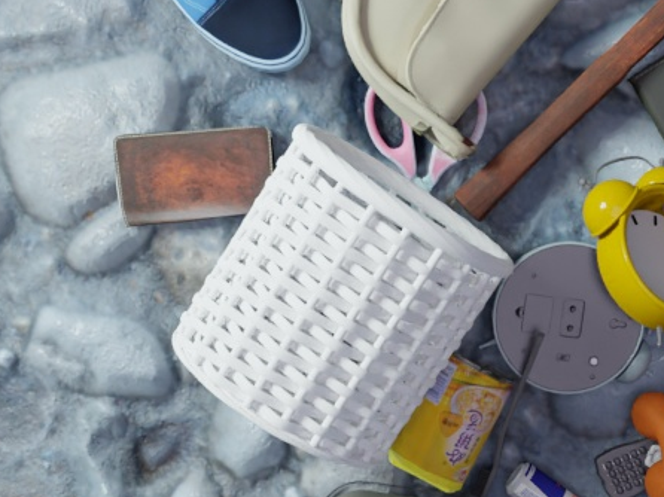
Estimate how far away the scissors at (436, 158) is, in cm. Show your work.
Edge pixels: (362, 120), (486, 120)
Actual span parallel to the image plane ≈ 10.0 cm
Span in pixels = 486 − 362 = 124 px
Focal length ≈ 1370 px
Distance from the camera = focal length × actual span / span in pixels = 1370 × 10.0 / 124 = 110.5 cm
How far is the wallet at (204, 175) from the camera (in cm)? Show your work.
Edge pixels: (117, 180), (273, 168)
Actual span parallel to the image plane ≈ 12.4 cm
Span in pixels = √((273 − 117)² + (180 − 168)²) = 156 px
Distance from the camera = focal length × actual span / span in pixels = 1370 × 12.4 / 156 = 108.9 cm
